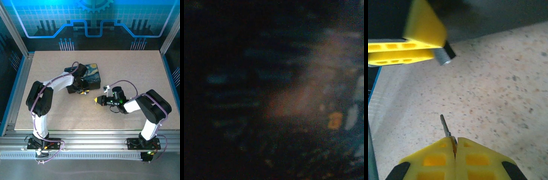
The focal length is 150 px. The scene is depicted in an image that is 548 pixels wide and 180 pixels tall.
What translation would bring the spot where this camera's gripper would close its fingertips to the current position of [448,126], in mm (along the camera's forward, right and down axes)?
(74, -9, 6)

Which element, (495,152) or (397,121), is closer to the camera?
(495,152)

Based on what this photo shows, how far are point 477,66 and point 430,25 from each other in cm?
6.7

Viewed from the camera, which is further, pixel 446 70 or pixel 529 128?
pixel 446 70

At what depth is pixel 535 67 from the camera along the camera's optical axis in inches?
4.33

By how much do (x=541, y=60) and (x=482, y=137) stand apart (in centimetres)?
7.7

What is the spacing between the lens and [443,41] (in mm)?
120

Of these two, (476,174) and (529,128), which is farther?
(529,128)

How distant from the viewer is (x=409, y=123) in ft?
0.80

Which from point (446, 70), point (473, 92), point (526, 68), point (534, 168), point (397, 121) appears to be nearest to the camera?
point (534, 168)

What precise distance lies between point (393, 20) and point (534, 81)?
0.343 ft

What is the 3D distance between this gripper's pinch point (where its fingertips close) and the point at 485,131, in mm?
43

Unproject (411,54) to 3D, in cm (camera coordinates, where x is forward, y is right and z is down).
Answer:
(13.4, -4.2, -3.3)

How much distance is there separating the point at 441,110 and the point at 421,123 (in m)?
0.05

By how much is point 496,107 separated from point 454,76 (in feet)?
0.24

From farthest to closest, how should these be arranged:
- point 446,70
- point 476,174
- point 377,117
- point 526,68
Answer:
point 377,117, point 446,70, point 526,68, point 476,174

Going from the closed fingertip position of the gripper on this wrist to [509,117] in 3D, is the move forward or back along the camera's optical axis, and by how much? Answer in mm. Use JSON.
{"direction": "forward", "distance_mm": 22}

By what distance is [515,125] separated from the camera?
0.359ft

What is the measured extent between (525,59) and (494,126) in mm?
60

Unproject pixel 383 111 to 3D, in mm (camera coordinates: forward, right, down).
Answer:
(377, -196, 57)

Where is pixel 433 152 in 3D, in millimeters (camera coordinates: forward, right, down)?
(72, -12, 31)

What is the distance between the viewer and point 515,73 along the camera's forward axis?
12.1 centimetres

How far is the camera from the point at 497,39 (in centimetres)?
14.6

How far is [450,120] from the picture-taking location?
6.54 inches

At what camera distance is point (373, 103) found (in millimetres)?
484

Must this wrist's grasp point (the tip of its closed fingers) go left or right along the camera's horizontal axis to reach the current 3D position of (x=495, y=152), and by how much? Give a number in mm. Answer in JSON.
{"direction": "right", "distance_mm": 20}

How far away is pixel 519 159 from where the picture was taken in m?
0.10
